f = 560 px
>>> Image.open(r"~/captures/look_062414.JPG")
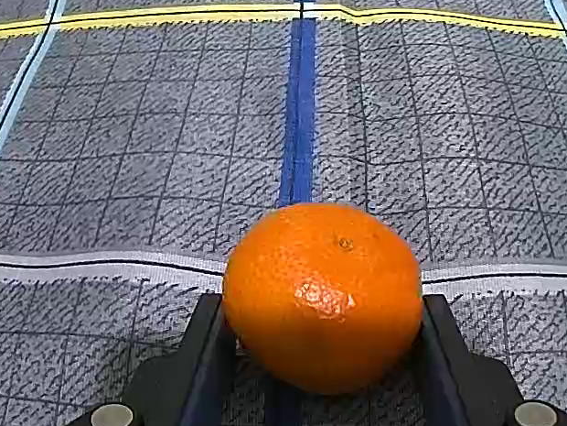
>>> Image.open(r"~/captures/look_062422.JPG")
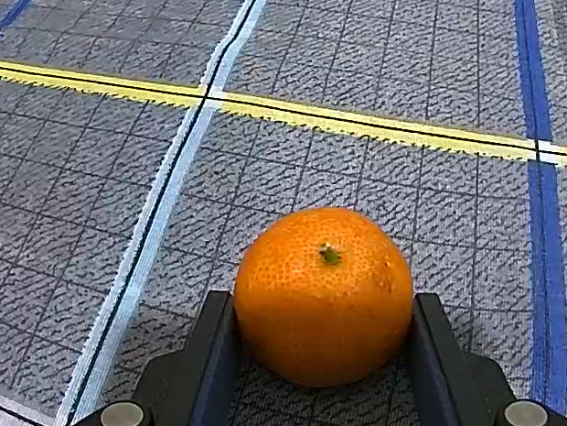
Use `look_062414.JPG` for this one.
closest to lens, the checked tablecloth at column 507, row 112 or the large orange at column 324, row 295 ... the large orange
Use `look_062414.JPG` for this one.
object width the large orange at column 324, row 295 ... 3.9 centimetres
